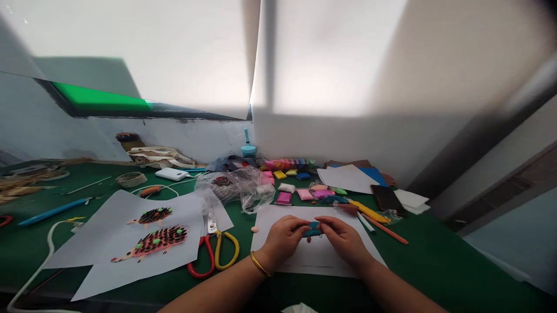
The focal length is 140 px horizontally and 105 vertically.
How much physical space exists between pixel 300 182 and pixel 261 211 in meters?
0.242

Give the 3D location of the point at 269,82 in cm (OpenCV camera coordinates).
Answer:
(-1.2, -39.6, 54.0)

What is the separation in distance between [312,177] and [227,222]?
1.400 ft

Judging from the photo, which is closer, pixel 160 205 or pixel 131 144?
pixel 160 205

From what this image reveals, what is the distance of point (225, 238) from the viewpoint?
37.9 cm

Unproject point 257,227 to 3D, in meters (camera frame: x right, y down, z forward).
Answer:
(-0.045, 0.271, 0.412)

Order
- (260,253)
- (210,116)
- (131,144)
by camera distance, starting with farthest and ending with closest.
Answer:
(131,144) > (210,116) > (260,253)

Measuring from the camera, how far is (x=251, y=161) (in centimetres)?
64.4

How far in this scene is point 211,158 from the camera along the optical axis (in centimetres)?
82.3

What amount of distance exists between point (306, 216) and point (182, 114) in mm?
783

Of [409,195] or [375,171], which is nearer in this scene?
[409,195]

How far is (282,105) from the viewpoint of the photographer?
58.2 cm

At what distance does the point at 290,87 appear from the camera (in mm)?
540

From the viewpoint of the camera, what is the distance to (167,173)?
67.2 cm

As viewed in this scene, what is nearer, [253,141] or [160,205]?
[160,205]

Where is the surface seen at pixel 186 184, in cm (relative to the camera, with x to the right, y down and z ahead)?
(-40.8, 16.2, 65.2)

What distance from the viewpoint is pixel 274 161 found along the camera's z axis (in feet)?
2.239

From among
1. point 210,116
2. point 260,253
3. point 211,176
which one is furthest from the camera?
point 210,116

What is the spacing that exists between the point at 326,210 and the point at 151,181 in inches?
30.84

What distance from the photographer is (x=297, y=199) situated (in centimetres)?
53.3

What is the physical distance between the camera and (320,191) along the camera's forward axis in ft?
1.819

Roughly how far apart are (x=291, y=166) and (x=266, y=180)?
0.193 metres

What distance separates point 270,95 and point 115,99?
0.687 meters
